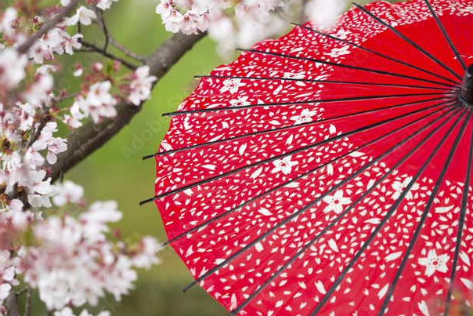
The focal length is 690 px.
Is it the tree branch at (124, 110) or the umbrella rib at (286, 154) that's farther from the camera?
the tree branch
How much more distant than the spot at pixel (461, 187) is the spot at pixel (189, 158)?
0.169 m
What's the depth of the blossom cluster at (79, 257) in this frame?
0.688 m
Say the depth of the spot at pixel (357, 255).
0.866 m
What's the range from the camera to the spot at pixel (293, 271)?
0.881 m
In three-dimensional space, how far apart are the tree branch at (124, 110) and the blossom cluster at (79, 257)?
0.544 m
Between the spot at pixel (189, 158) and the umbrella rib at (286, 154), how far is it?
0.162 m
